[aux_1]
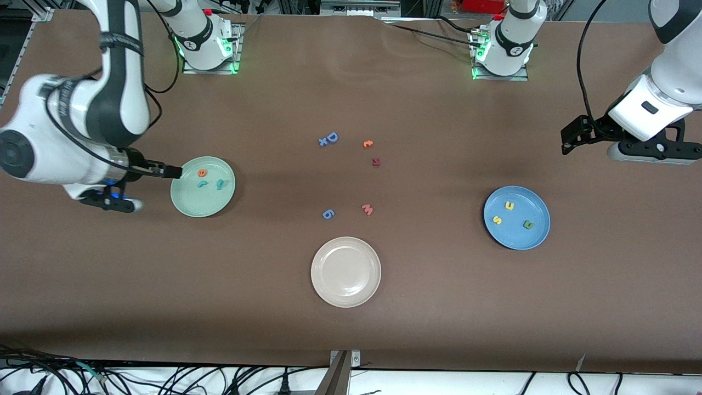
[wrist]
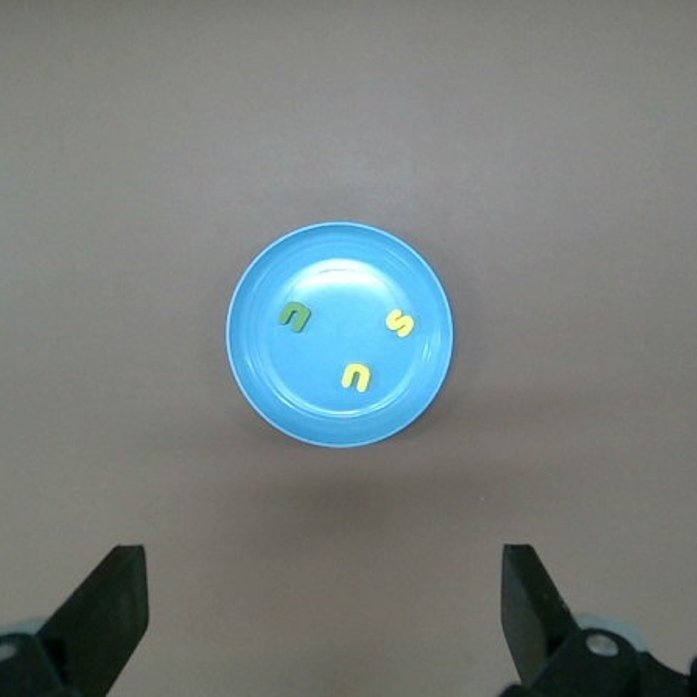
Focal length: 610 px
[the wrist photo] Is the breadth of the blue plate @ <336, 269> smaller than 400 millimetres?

Yes.

